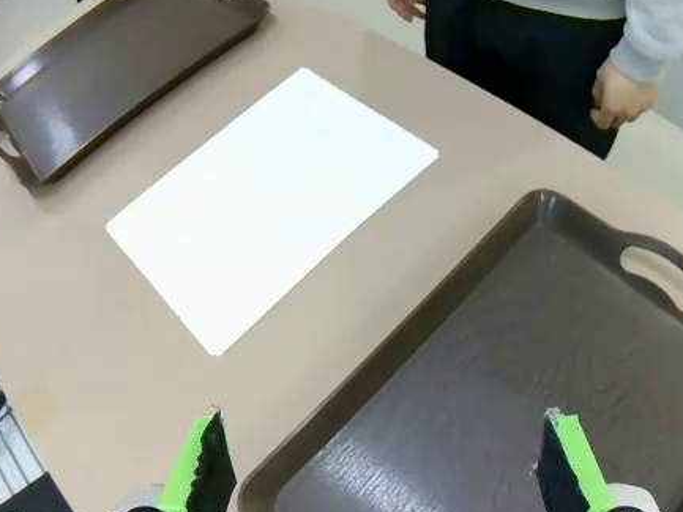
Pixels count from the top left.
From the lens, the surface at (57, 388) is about 50.1 cm away.
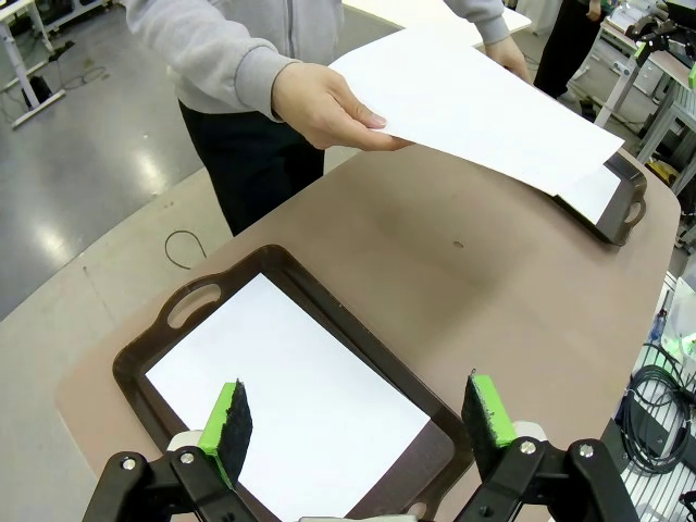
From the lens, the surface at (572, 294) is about 55.7 cm away.
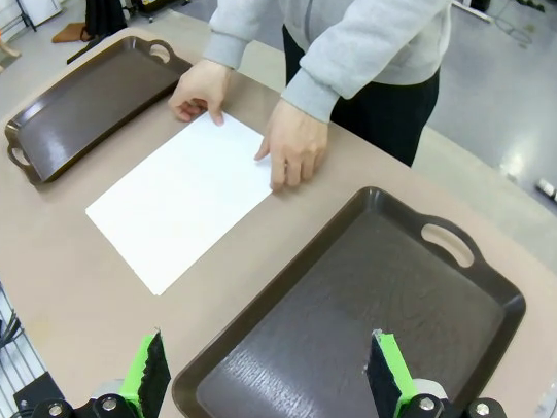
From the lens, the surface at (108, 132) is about 63.7 cm away.
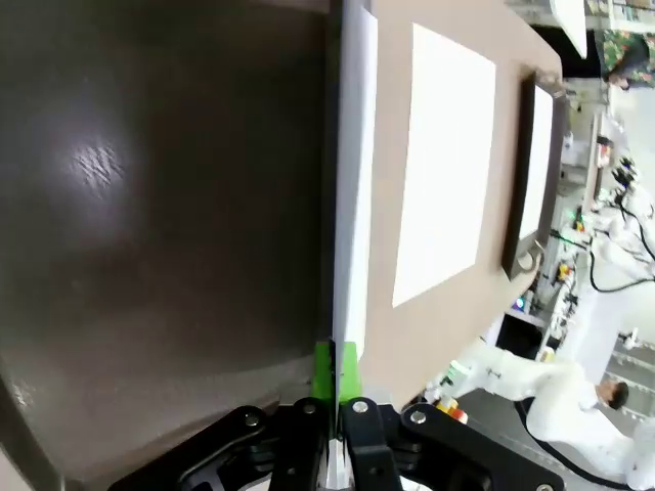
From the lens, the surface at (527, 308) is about 241.4 cm away.
